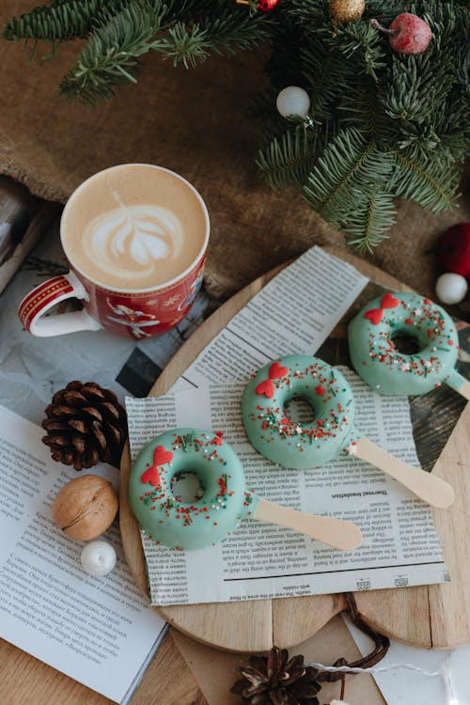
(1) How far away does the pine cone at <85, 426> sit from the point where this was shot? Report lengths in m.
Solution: It's about 0.594 meters away.
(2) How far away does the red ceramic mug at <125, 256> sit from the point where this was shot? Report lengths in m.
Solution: It's about 0.579 meters away.
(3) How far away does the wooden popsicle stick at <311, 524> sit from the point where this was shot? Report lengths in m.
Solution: It's about 0.584 meters away.
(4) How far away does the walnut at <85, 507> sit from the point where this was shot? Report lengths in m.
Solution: It's about 0.580 meters away.
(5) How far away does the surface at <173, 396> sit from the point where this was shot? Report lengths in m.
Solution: It's about 0.617 meters away.
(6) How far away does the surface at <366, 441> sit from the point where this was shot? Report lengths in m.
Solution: It's about 0.607 meters away.
